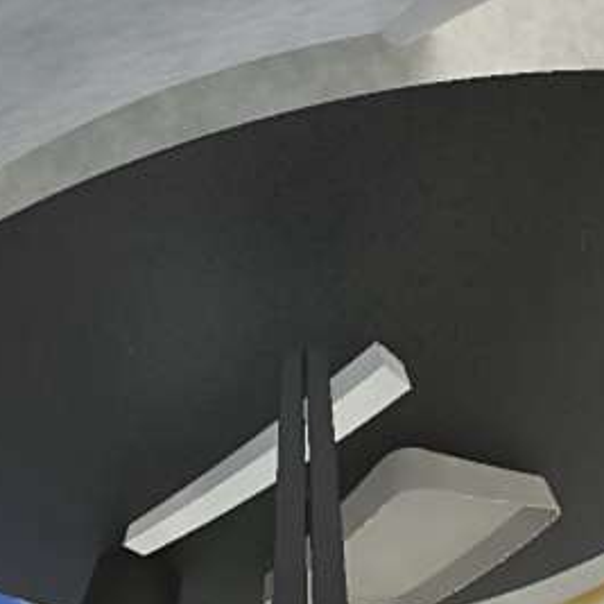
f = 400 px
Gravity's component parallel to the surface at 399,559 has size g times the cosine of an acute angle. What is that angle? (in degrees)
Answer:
90
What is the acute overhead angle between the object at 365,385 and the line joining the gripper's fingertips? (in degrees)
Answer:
46
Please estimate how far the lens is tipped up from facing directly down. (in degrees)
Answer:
27
